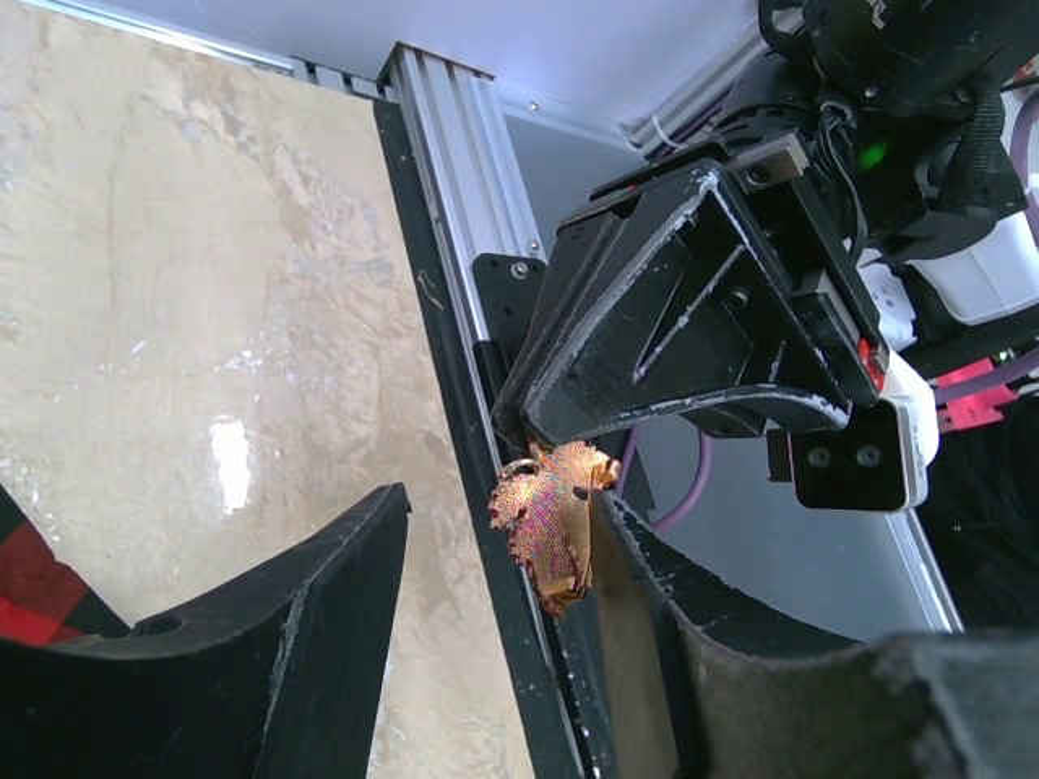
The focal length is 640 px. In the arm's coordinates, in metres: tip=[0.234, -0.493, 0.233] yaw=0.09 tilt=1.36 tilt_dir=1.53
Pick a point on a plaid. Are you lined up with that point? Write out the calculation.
Plaid: pixel (49, 607)
Where the gripper would land if it went straight down: (494, 498)
Gap right in the picture ≈ -0.087 m
Gap up in the picture ≈ -0.006 m
Picture right, in the arm's axes = (cos(yaw), sin(yaw)) = (cos(0.09), sin(0.09)) = (0.996, 0.090)
Picture up, in the arm's axes = (-sin(yaw), cos(yaw)) = (-0.090, 0.996)
Move = gap right · picture right + gap up · picture up = -0.087 · (0.996, 0.090) + (-0.006) · (-0.090, 0.996) = (-0.086, -0.014) m
Goal = tip + move = (0.234, -0.493) + (-0.086, -0.014) = (0.148, -0.507) m
Length of the move = √((-0.086)² + (-0.014)²) = 0.087 m
Lined up (within 0.02 m)? 0.087 ≥ 0.02, so no
